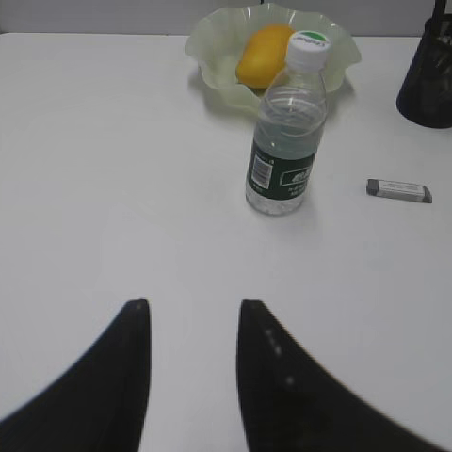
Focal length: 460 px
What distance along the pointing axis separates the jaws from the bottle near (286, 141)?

286 millimeters

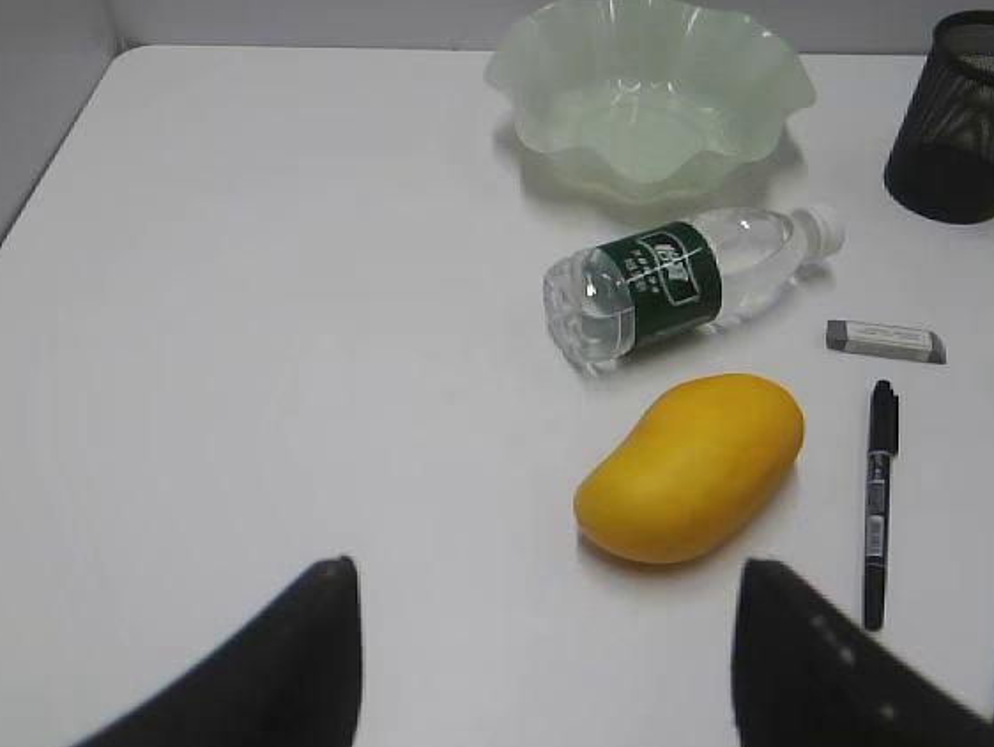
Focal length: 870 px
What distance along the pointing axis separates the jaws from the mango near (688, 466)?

231 millimeters

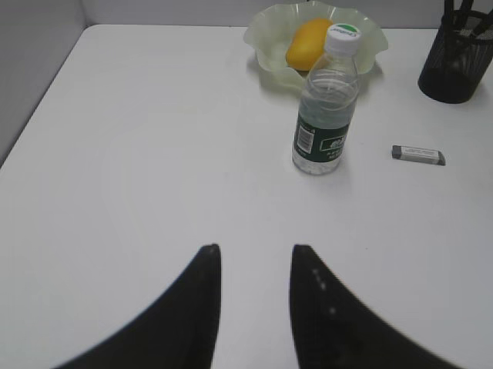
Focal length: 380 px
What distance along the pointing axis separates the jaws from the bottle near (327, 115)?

284 millimeters

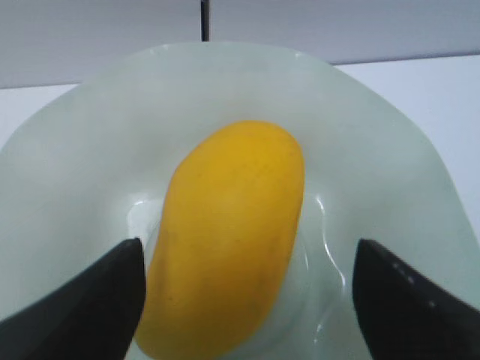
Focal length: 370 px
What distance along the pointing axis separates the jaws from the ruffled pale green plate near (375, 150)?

71 millimeters

